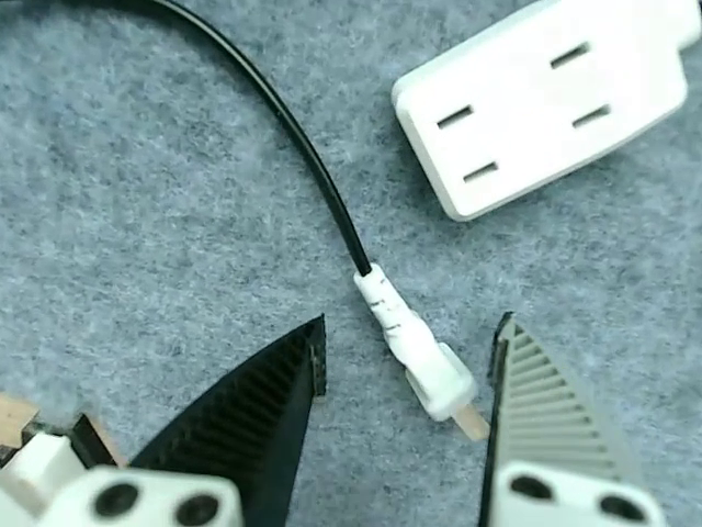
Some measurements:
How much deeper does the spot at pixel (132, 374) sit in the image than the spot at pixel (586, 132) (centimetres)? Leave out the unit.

5.5

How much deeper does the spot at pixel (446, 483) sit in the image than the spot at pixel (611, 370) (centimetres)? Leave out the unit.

2.3

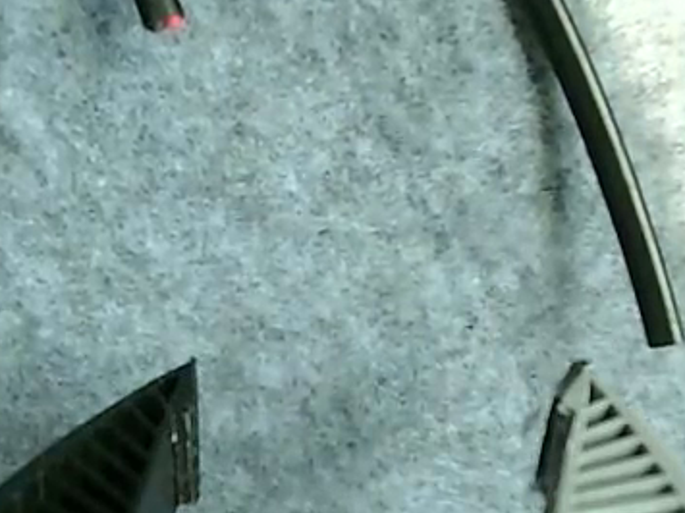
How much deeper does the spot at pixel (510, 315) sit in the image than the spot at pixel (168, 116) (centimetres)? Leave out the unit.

2.3

